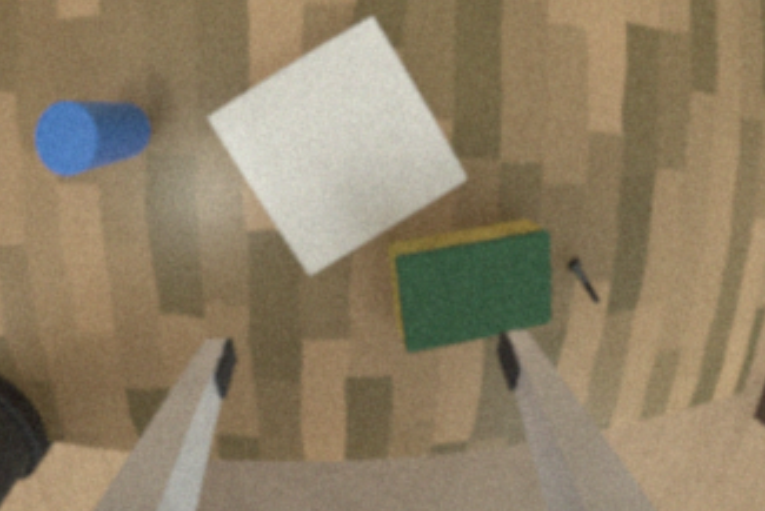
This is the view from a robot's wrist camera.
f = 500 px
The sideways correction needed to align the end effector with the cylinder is 112 mm left.
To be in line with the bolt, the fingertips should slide 141 mm right.
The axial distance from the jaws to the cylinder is 79 mm.
